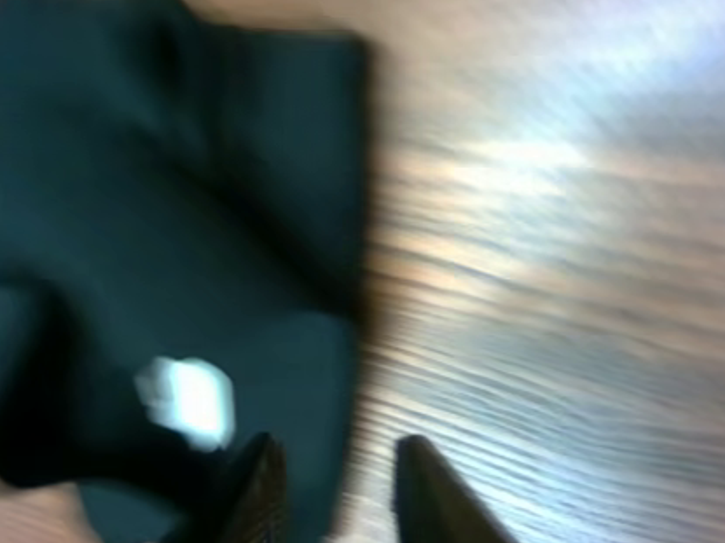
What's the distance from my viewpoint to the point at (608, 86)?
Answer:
0.155 meters.
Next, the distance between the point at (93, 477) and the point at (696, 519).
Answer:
0.232 meters.
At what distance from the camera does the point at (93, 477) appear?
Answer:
0.249 meters.
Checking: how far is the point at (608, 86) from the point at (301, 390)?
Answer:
0.140 meters.
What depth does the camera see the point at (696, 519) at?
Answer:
0.166 meters.
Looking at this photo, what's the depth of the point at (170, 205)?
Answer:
0.202 meters.
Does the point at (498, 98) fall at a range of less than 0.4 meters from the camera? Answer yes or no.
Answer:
Yes.
